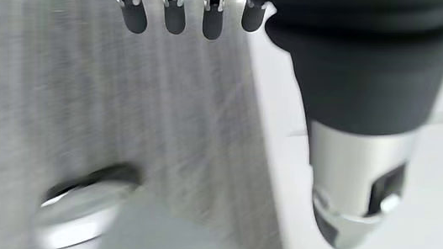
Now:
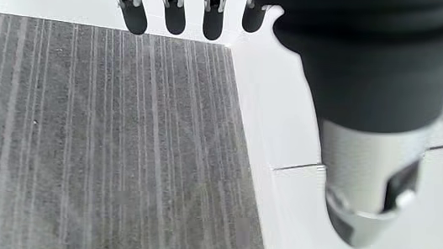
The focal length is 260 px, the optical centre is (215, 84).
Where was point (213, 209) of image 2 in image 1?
[225, 173]
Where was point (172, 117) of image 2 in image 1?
[181, 81]
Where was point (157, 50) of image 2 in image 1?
hidden
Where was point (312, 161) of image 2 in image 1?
hidden
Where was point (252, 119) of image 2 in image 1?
[266, 81]
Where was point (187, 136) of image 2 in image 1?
[196, 101]
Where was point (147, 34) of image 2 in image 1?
out of view
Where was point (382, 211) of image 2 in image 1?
on the gripper
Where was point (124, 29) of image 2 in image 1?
out of view
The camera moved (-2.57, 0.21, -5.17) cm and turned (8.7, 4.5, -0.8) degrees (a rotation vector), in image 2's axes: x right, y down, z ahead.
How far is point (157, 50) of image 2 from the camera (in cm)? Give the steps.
In image 1: hidden, so can't triangulate
Estimated depth ≈ 78.2 cm
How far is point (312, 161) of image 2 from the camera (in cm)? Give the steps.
In image 1: hidden, so can't triangulate
Estimated depth ≈ 55.8 cm
